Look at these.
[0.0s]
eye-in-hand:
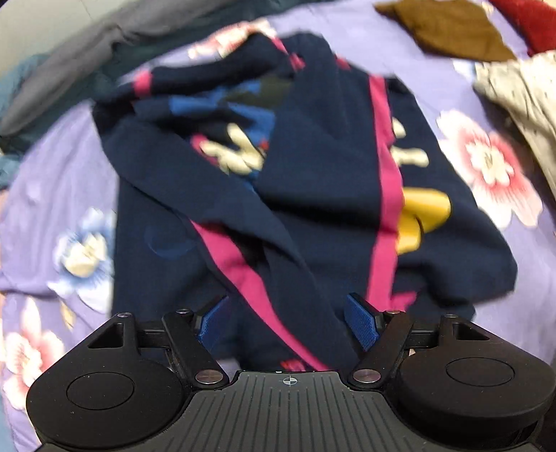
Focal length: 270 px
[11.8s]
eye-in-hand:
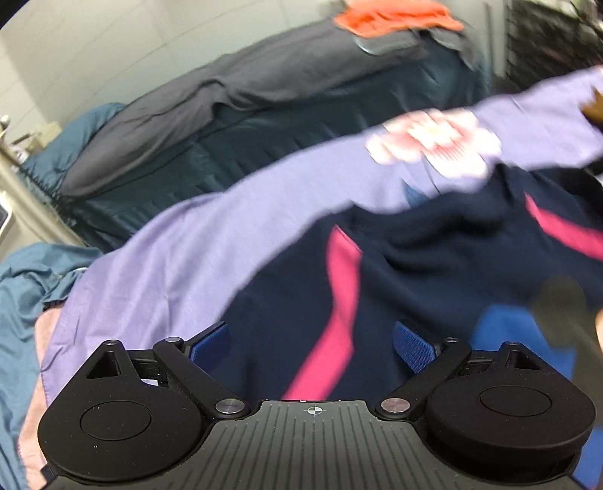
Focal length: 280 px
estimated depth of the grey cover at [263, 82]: 542 mm.
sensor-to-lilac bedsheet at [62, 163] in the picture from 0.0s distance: 289 mm.
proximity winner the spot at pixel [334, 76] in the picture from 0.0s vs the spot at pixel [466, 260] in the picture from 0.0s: The spot at pixel [466, 260] in the picture from 0.0s.
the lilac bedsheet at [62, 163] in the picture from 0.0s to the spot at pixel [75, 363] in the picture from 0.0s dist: 373 mm.
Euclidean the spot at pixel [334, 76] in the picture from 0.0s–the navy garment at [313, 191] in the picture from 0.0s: 170 mm.
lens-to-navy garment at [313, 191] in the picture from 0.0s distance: 188 mm.
